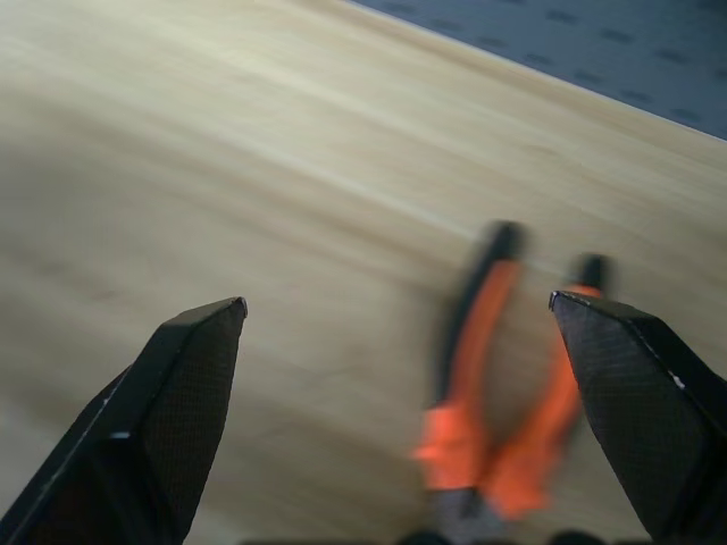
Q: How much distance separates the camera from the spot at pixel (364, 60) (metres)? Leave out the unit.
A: 0.224
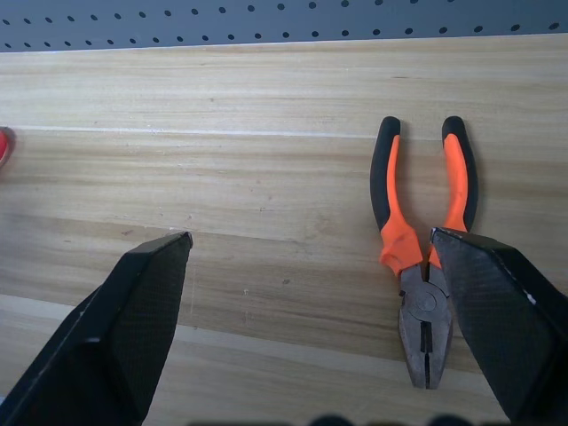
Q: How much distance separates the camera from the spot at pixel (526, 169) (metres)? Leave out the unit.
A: 0.203
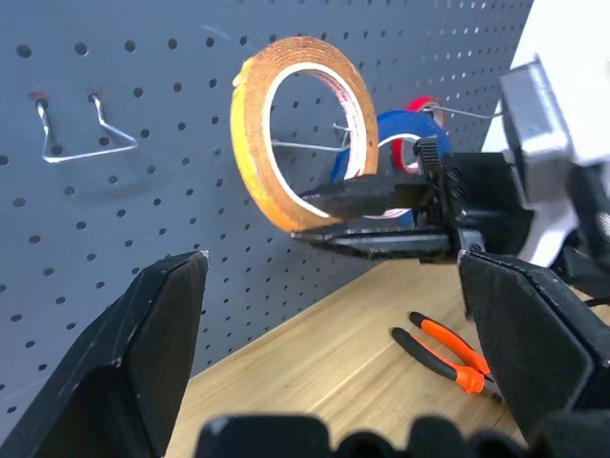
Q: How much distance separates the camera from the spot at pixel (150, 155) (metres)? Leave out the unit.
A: 0.246
